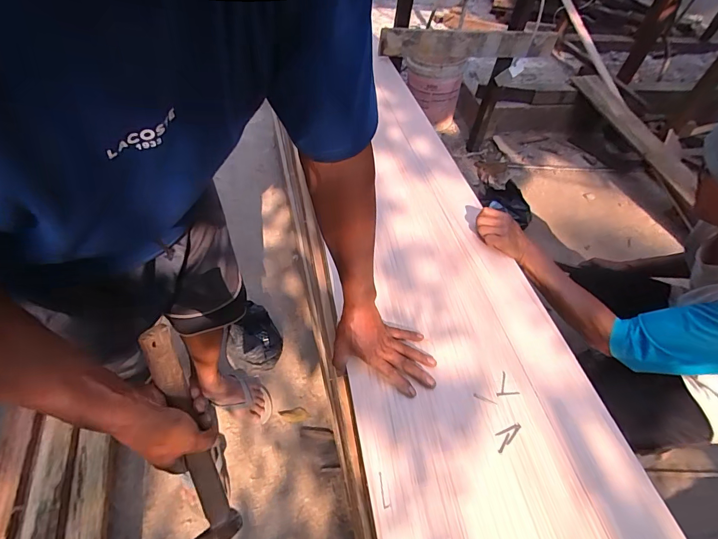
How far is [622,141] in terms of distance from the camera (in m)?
2.13

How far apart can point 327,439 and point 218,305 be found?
52.7 cm

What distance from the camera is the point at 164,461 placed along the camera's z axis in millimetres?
419

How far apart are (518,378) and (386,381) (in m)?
0.22

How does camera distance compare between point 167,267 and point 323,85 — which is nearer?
point 323,85

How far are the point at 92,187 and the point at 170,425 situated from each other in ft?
0.92

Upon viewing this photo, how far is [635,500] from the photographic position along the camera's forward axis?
0.51 m

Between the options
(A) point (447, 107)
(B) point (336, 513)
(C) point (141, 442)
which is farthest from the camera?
(A) point (447, 107)

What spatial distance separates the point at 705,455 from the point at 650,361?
0.67 m

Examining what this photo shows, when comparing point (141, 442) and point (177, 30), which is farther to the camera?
point (141, 442)

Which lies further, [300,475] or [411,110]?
[411,110]

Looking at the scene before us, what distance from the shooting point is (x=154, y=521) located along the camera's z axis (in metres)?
0.91

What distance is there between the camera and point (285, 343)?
4.006 ft

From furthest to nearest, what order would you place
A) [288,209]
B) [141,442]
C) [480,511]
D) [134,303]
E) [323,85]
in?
[288,209], [134,303], [480,511], [141,442], [323,85]

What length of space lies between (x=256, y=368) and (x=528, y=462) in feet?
2.76

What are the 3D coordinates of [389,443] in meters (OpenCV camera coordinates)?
(0.045, 0.253, 0.539)

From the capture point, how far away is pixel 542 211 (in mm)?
1809

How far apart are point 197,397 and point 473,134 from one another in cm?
194.2

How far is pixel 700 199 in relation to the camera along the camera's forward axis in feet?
2.28

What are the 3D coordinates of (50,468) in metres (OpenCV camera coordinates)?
(-0.669, 0.431, 0.804)

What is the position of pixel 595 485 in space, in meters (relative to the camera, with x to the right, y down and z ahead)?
(0.334, 0.305, 0.522)

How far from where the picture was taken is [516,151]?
2107 mm

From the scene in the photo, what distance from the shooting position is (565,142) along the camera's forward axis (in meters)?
2.16
